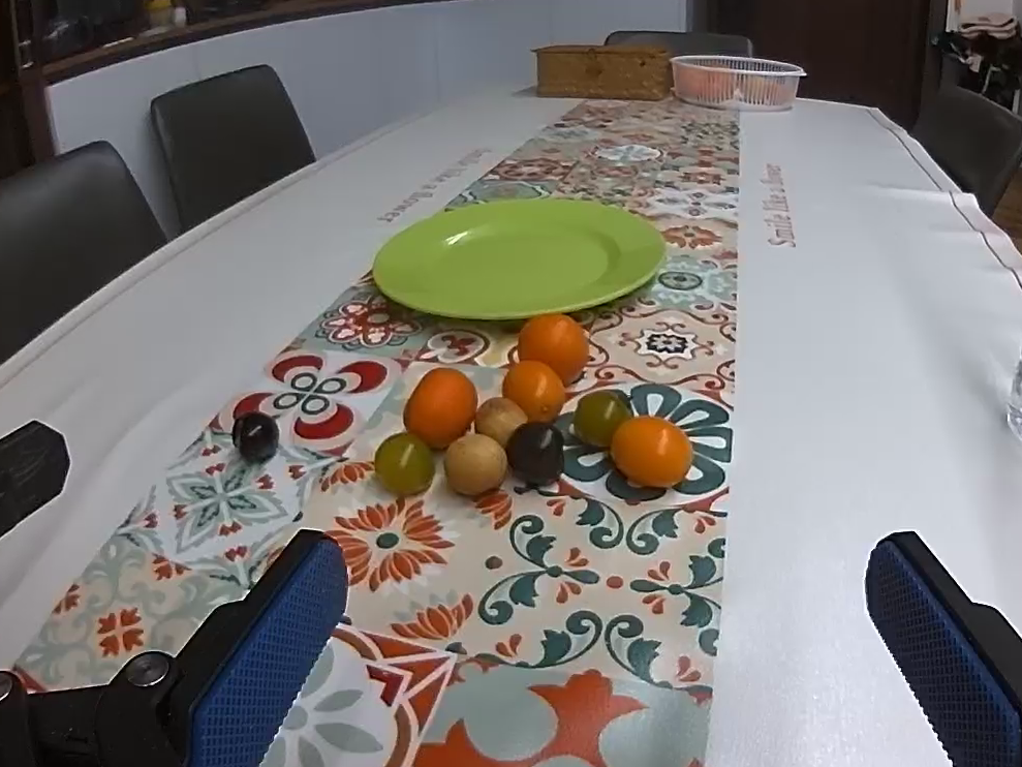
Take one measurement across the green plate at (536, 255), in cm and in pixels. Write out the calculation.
Actual size ≈ 21.9 cm
Edge pixels: (373, 270), (664, 248)
Size in the image = √((664 − 373)² + (270 − 248)²) = 292 px
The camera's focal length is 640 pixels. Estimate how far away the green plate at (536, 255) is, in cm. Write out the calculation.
Depth = focal length × actual size / size in the image = 640 × 21.9 / 292 = 48.0 cm
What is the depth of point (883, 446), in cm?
30.9
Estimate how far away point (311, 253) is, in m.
0.534
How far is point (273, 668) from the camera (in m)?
0.076
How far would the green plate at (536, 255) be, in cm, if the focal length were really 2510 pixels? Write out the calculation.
Depth = focal length × actual size / size in the image = 2510 × 21.9 / 292 = 188.2 cm
